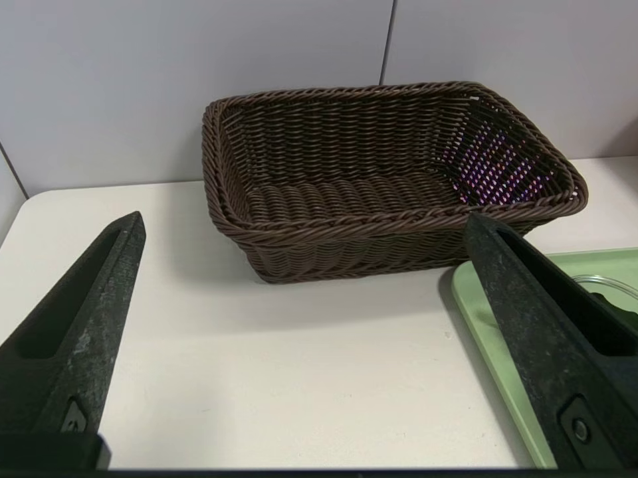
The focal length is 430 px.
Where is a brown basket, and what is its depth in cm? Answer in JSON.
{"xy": [377, 166], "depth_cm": 48.5}
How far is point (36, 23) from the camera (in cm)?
37.5
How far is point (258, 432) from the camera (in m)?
0.301
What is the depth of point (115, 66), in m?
0.407
